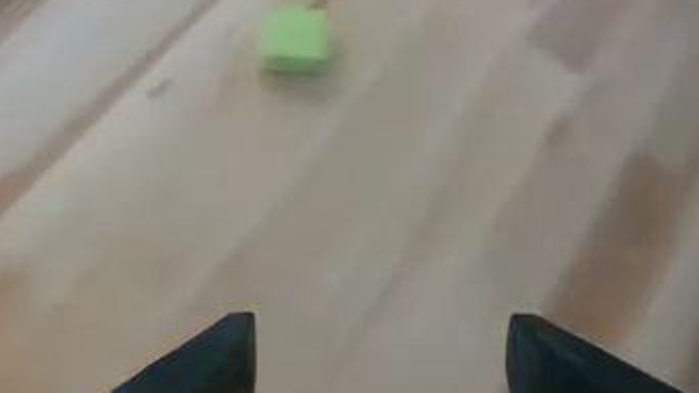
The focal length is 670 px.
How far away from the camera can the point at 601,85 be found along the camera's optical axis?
1.256ft

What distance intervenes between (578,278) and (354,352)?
122 millimetres

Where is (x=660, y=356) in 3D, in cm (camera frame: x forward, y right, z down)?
(32.7, 15.3, 7.9)

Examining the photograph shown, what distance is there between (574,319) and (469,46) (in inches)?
6.19

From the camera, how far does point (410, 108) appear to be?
351 millimetres

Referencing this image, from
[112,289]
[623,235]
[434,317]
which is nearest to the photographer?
[112,289]

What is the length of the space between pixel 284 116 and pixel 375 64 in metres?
0.059

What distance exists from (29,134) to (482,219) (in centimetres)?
21.9

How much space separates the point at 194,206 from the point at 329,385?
0.102 m

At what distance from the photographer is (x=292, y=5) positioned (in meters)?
0.360

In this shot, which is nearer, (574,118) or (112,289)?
(112,289)

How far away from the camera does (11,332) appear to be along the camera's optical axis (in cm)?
27.0

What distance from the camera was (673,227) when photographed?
0.357 m

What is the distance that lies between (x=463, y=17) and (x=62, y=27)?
21.3cm

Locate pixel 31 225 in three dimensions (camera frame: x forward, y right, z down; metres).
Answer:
(0.288, -0.140, 0.013)

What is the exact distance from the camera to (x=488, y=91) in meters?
0.365

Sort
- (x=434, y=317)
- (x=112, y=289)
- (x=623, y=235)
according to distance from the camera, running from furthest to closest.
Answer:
1. (x=623, y=235)
2. (x=434, y=317)
3. (x=112, y=289)

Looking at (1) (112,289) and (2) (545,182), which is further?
(2) (545,182)

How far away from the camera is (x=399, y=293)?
0.312 m

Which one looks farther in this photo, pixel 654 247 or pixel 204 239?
pixel 654 247

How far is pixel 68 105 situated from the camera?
31.3 cm

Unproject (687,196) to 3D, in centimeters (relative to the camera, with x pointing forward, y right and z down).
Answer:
(36.6, 18.4, 0.0)

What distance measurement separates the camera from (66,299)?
11.00 inches
